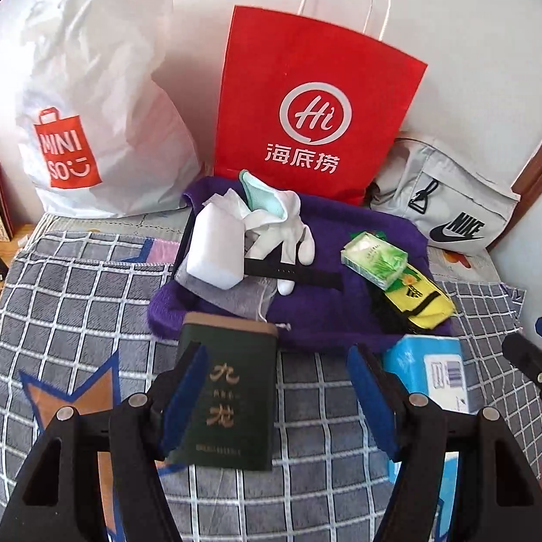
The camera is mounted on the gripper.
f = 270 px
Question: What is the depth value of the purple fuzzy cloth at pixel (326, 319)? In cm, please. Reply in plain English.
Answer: The camera sees the purple fuzzy cloth at pixel (326, 319) at a depth of 30 centimeters.

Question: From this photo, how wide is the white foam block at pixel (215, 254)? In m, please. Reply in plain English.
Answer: From the image, the width of the white foam block at pixel (215, 254) is estimated at 0.06 meters.

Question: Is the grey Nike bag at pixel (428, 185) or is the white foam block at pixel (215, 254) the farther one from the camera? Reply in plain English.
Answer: Of the grey Nike bag at pixel (428, 185) and the white foam block at pixel (215, 254), the one sitting further away is the grey Nike bag.

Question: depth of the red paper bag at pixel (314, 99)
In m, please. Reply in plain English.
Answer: Seen from the camera, the red paper bag at pixel (314, 99) lies at a depth of 0.25 meters.

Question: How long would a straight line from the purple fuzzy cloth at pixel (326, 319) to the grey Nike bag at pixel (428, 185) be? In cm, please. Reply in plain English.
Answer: The straight-line distance between the purple fuzzy cloth at pixel (326, 319) and the grey Nike bag at pixel (428, 185) is 27 centimeters.

